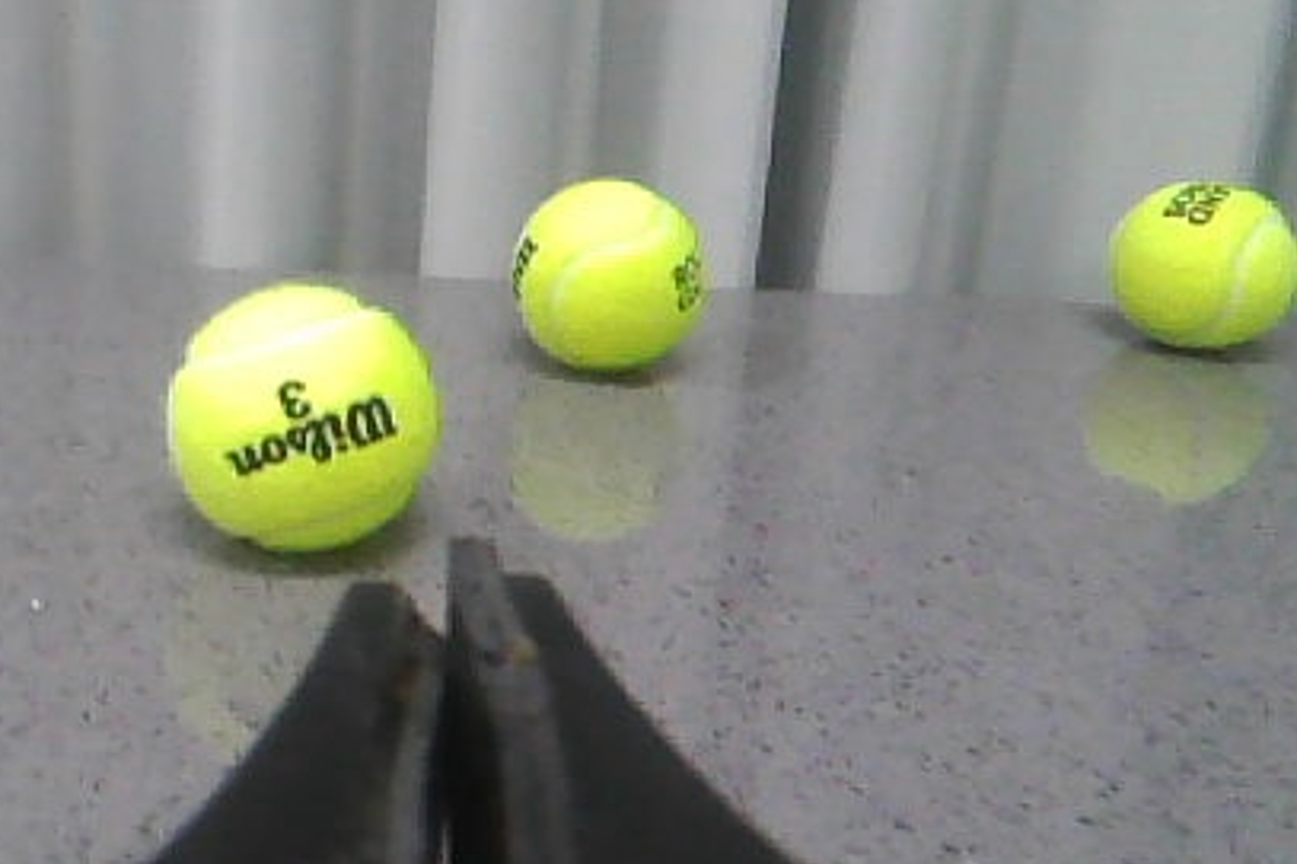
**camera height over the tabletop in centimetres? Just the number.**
17.3

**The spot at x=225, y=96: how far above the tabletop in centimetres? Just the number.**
7.1

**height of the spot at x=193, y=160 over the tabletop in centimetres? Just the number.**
4.1

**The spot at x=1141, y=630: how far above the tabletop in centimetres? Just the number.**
0.0

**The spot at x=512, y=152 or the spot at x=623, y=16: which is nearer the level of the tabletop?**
spot at x=512, y=152

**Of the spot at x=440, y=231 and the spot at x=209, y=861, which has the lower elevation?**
spot at x=440, y=231

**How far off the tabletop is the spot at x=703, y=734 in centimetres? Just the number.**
0.0

